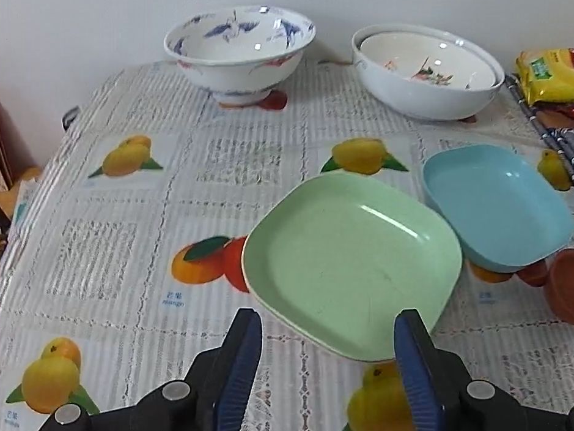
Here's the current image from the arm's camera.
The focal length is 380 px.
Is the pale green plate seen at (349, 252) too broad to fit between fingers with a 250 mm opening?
No.
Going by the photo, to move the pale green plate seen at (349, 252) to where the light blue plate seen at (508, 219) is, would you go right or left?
Right.
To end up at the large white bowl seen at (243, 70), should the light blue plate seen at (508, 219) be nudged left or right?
Left.
